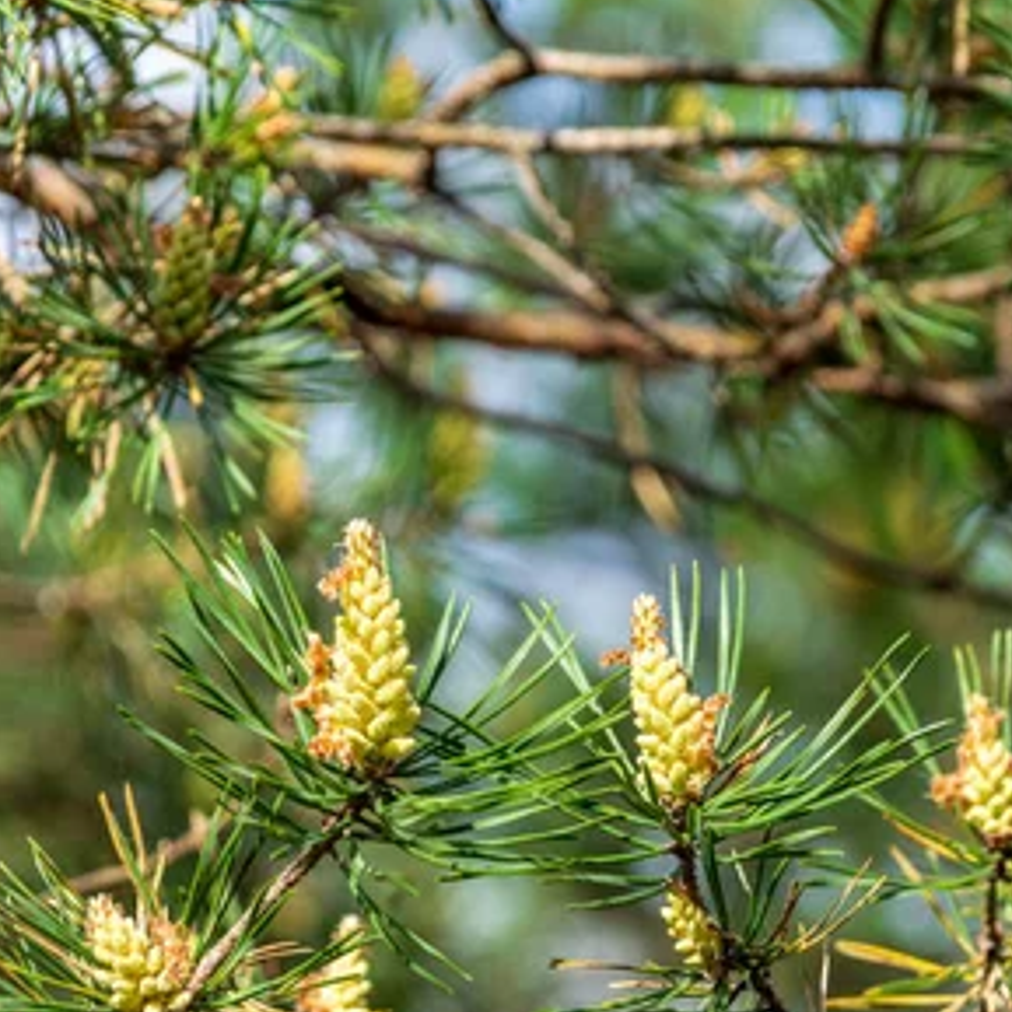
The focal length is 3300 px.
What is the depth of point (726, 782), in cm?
44.1
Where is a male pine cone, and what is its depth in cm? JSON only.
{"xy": [362, 663], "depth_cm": 43.1}
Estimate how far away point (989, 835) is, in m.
0.45
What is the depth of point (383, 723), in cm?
43.3
